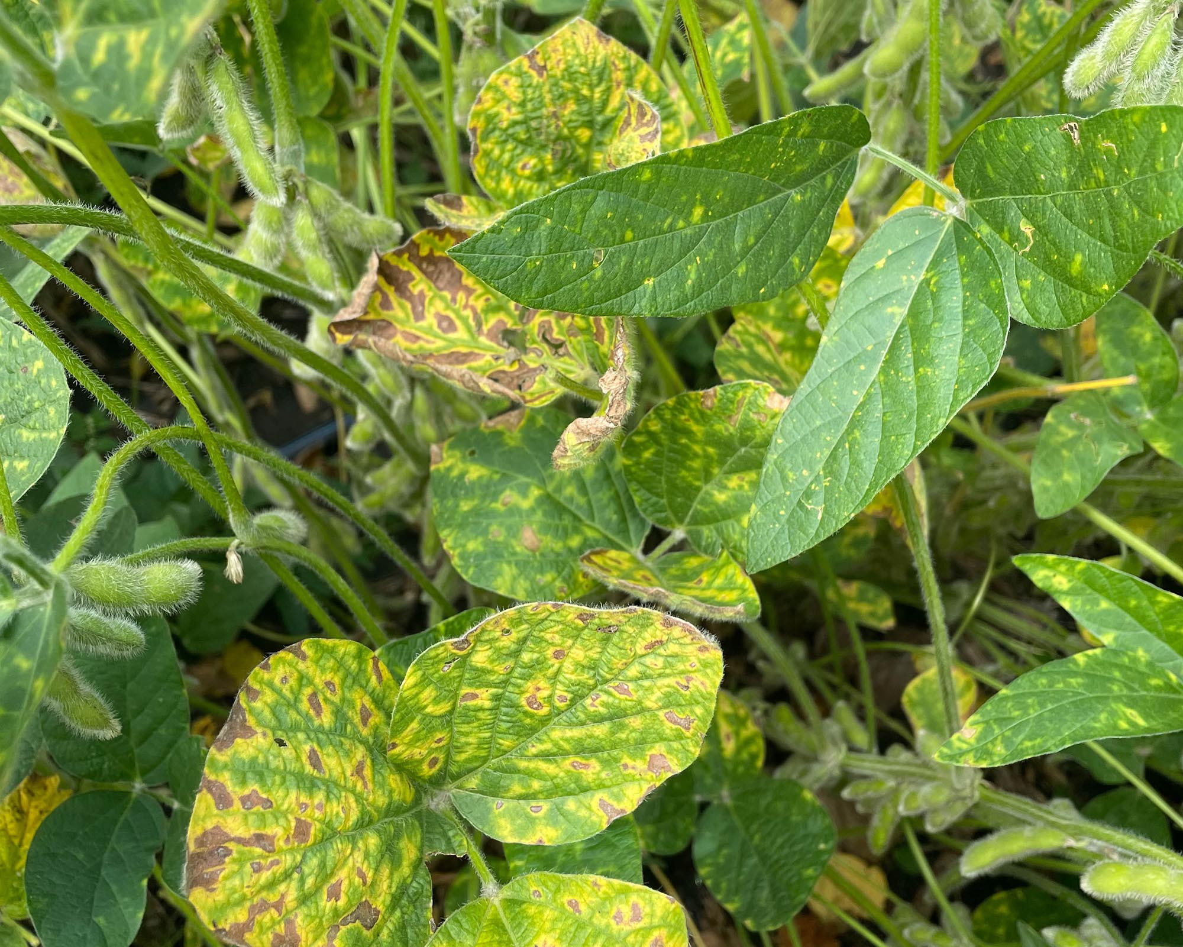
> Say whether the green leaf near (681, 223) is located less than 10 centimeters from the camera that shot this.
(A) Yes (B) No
B
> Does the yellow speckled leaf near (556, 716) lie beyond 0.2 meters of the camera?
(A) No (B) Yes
B
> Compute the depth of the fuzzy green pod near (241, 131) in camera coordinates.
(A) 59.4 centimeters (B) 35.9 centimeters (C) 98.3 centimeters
B
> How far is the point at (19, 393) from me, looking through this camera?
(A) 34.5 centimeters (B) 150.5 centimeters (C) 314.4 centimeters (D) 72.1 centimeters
A
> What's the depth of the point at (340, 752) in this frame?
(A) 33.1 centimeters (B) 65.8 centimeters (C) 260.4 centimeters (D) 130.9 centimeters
A
